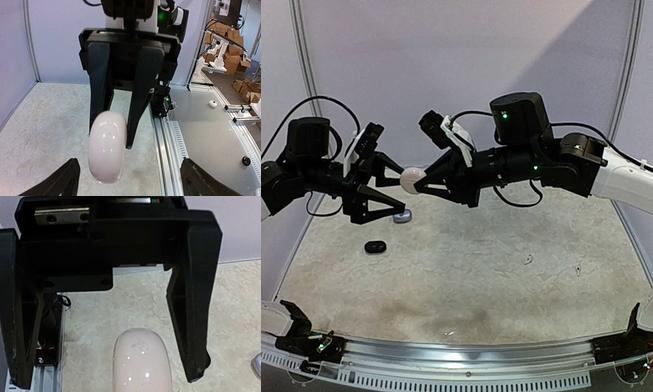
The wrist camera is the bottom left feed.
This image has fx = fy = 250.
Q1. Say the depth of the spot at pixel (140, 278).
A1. 666 mm

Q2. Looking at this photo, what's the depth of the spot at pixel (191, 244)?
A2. 122 mm

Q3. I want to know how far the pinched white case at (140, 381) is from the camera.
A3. 76 mm

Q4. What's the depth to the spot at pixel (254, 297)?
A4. 596 mm

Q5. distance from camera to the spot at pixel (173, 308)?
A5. 157 mm

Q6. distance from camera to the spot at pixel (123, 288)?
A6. 644 mm

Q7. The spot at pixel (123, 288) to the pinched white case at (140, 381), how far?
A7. 570 mm

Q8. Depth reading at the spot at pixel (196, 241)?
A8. 123 mm

